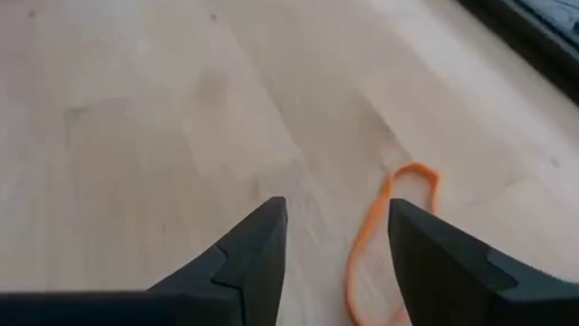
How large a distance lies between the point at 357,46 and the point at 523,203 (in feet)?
0.405

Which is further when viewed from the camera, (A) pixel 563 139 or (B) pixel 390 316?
(A) pixel 563 139

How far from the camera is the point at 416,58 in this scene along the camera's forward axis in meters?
0.219

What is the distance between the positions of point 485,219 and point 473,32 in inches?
5.56

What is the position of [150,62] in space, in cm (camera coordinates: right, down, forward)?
(-7.4, -5.4, 20.1)

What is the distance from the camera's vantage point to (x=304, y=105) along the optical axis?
190 mm

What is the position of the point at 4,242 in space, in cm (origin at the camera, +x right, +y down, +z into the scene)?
(-10.4, 2.9, 14.1)

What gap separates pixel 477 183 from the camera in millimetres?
169

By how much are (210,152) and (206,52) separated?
0.229ft

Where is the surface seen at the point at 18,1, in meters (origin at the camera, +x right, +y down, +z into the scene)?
(-0.160, -0.095, 0.223)

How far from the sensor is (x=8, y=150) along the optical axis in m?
0.163

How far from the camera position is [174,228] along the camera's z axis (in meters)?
0.148

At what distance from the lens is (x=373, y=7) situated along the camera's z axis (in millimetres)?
247

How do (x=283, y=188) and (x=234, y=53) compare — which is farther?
(x=234, y=53)

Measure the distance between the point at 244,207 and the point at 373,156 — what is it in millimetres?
65

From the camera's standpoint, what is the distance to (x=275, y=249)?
88mm

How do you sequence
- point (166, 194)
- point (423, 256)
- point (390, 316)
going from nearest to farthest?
point (423, 256), point (390, 316), point (166, 194)

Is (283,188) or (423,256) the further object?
(283,188)

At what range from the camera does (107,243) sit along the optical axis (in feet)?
0.469

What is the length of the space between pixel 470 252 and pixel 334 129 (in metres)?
0.116

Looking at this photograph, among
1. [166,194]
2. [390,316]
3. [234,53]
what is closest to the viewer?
[390,316]

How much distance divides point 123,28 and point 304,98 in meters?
0.115

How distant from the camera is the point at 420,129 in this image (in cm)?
18.6
